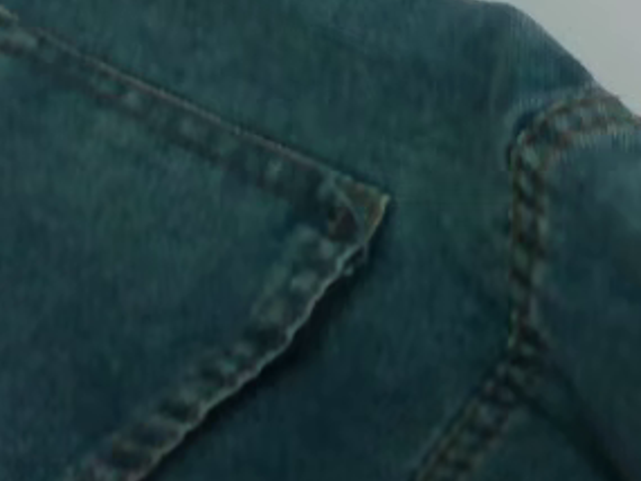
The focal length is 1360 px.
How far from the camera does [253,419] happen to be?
0.249m

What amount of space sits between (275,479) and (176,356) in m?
0.031

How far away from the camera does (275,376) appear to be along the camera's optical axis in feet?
0.829

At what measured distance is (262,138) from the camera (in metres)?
0.281

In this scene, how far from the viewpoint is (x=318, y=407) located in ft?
0.817

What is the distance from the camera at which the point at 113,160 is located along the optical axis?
0.282m

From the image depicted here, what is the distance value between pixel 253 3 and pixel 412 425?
10.6cm

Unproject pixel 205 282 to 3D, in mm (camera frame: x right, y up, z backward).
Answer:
(-22, -8, -264)

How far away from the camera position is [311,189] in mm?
272

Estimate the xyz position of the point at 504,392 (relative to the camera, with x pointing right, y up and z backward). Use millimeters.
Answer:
(34, -28, -248)

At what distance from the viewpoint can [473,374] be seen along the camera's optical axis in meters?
0.250

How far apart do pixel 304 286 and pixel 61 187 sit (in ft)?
0.184

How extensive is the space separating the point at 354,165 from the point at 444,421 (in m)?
0.059

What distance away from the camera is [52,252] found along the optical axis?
27.1 cm

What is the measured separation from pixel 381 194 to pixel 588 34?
2.65 inches

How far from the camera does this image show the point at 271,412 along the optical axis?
0.817ft

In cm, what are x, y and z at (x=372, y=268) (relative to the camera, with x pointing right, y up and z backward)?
(1.0, -0.5, -26.3)

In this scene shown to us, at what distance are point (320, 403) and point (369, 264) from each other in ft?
0.100
